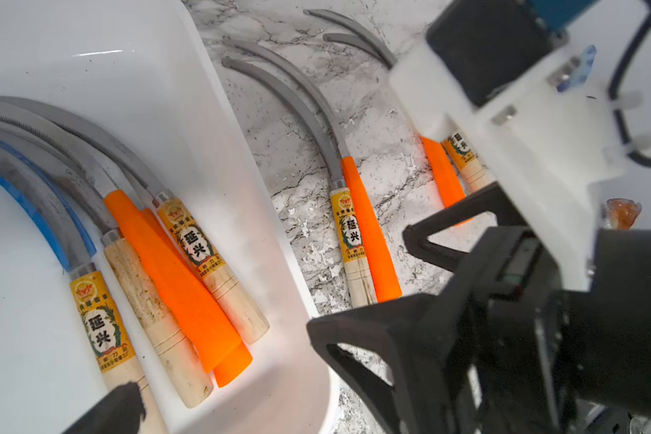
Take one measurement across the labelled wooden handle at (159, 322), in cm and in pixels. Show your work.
Real size ≈ 12.6 cm
Edges: (114, 241), (202, 400)
Size in pixels = √((202 − 114)² + (400 − 241)²) = 182 px
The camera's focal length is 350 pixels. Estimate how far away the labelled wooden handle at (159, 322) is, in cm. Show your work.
Depth = focal length × real size / size in pixels = 350 × 12.6 / 182 = 24.2 cm
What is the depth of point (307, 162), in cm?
35.9
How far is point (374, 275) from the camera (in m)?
0.34
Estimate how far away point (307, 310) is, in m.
0.25
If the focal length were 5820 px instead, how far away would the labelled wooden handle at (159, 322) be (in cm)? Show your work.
Depth = focal length × real size / size in pixels = 5820 × 12.6 / 182 = 402.9 cm
